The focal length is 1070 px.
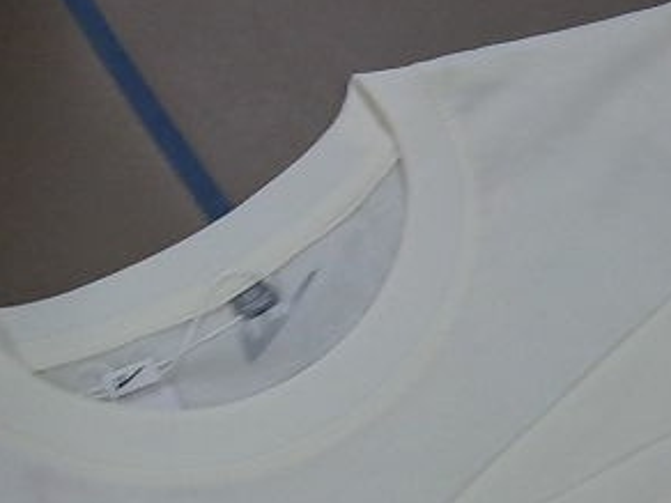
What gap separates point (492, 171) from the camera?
38.4 centimetres

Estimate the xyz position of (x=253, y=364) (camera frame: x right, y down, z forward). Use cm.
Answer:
(-2.7, 3.7, 34.9)

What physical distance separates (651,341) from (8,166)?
9.11 inches

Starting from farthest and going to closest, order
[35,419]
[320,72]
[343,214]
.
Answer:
[320,72] > [343,214] > [35,419]

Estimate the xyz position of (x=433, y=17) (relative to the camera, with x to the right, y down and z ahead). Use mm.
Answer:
(37, -89, 415)

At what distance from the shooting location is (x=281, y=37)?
1.344ft

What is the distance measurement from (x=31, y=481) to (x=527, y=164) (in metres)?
0.201

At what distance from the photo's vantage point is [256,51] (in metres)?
0.407

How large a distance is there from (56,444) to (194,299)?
0.065m

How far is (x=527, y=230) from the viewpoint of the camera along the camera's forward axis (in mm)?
374

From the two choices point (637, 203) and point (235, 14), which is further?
point (235, 14)

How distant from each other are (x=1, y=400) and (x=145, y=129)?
0.367ft

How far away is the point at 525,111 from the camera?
39.4cm

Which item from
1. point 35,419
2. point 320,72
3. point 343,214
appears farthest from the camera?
point 320,72

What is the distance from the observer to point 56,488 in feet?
1.080

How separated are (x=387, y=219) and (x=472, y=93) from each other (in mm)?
60

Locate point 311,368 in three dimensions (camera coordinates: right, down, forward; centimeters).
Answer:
(-0.8, 3.9, 34.9)

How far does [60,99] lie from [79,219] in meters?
0.051

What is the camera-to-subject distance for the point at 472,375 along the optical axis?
349mm

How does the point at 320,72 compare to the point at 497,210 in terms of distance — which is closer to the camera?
the point at 497,210

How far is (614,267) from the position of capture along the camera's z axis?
1.208 feet

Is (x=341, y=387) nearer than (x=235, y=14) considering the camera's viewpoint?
Yes

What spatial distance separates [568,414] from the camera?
34.4 cm
